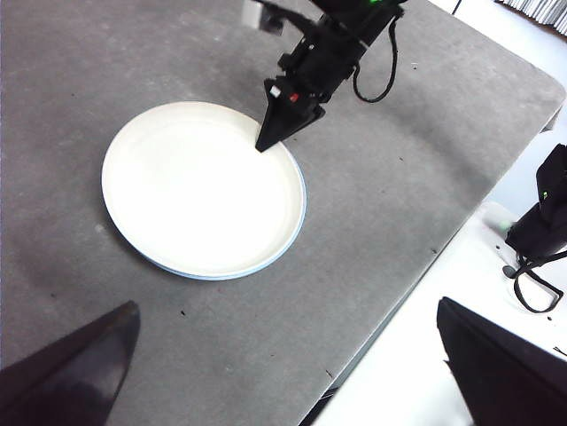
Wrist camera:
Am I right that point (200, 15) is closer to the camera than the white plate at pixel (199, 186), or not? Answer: Nope.
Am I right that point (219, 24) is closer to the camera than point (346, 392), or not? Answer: Nope.
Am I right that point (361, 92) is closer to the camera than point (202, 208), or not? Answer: Nope.
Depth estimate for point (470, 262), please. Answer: 51.7cm.
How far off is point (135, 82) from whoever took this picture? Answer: 59.0cm.
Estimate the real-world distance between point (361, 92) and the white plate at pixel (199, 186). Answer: 36.2cm.
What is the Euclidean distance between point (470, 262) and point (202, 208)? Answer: 34.3cm.
